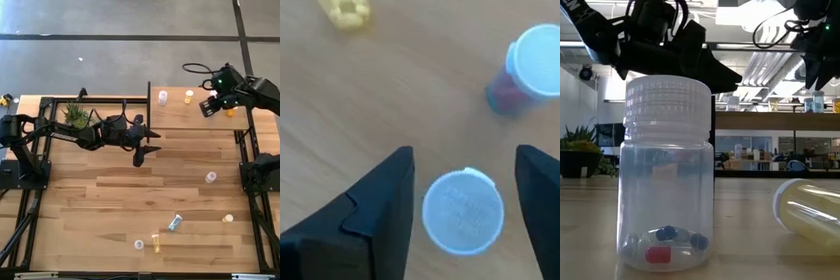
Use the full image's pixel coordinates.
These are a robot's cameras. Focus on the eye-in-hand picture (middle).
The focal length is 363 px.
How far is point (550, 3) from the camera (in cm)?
19.8
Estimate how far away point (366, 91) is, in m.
0.18
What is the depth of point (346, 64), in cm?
18.8
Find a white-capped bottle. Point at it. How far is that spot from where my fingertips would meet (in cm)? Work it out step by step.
Where the fingertips would meet: at (470, 159), depth ≈ 10.9 cm
White-capped bottle: at (462, 212), depth ≈ 11.6 cm
Forward = object depth − fingertip depth = 11.6 − 10.9 = 0.7 cm
Right of the fingertips ≈ -0.2 cm
Down from the fingertips ≈ 1.8 cm
Total distance = √(forward² + right² + down²) = √(0.7² + (-0.2)² + 1.8²) = 1.9 cm
